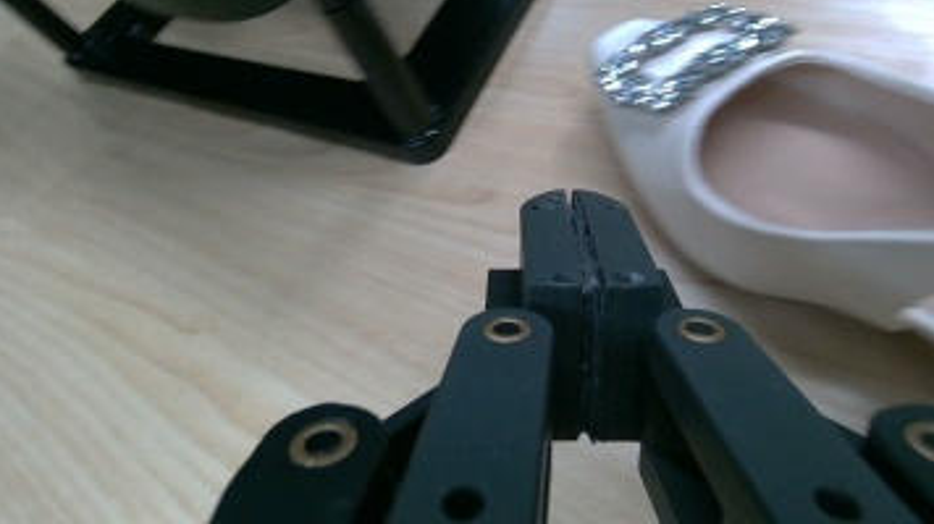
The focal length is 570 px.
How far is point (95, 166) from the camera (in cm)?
29.4
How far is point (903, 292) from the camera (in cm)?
13.8
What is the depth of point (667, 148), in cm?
17.1
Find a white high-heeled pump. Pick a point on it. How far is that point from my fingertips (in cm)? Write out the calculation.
Where the fingertips would meet: at (568, 242), depth ~ 11.2 cm
White high-heeled pump: at (832, 184), depth ~ 17.6 cm
Forward = object depth - fingertip depth = 17.6 - 11.2 = 6.4 cm
Right of the fingertips ~ 8.7 cm
Down from the fingertips ~ -1.4 cm
Total distance = sqrt(forward**2 + right**2 + down**2) = sqrt(6.4**2 + 8.7**2 + (-1.4)**2) = 10.9 cm
